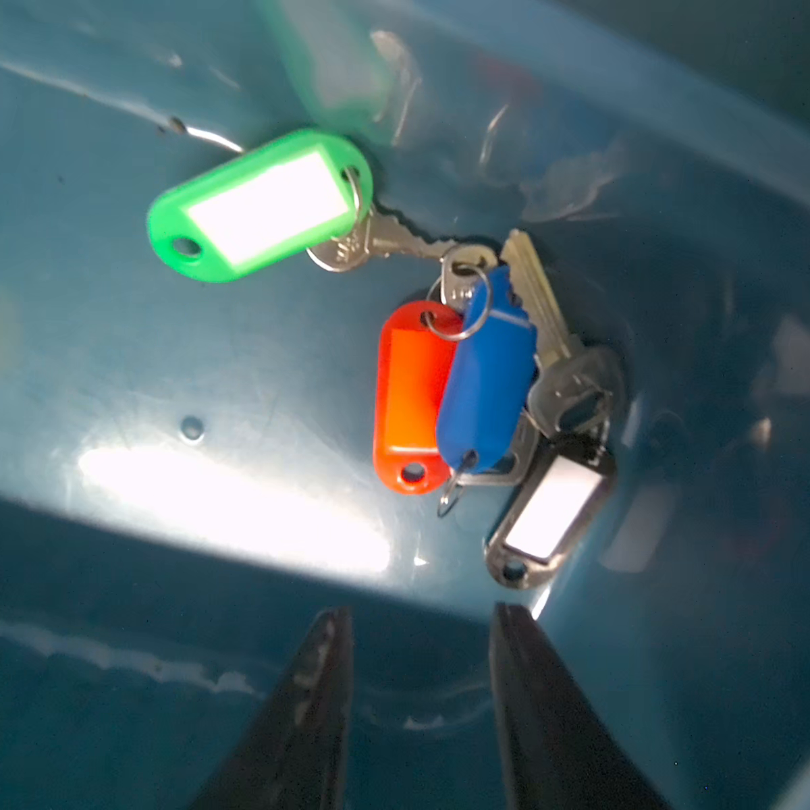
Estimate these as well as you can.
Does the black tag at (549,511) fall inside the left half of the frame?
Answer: no
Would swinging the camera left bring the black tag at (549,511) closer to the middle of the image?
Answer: no
